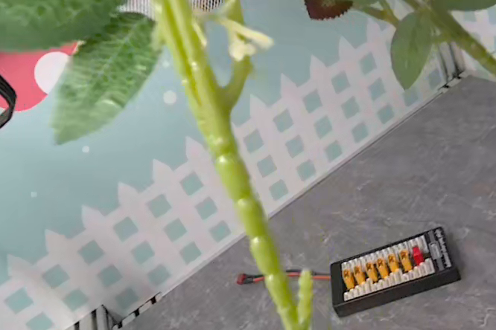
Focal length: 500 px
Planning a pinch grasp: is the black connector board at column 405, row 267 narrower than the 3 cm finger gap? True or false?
false
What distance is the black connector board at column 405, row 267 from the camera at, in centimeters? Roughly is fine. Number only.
57
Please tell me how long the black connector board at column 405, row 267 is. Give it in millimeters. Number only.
143
